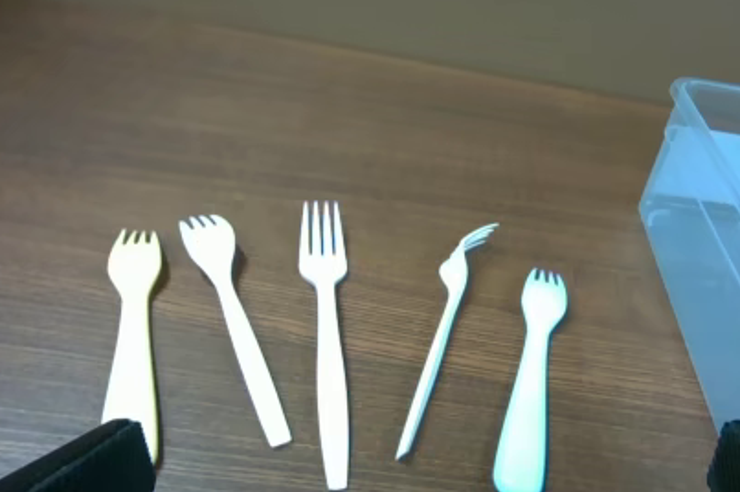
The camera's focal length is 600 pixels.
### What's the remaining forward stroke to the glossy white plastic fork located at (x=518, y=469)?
0.118 m forward.

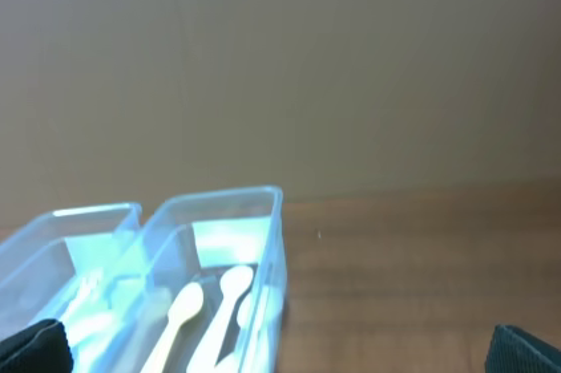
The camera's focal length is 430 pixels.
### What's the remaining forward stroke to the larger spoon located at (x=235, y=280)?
0.307 m forward.

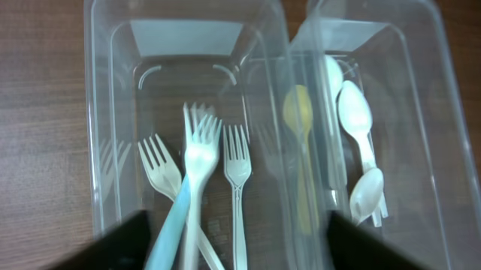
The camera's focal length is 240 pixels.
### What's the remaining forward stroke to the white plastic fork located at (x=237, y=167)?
0.144 m forward.

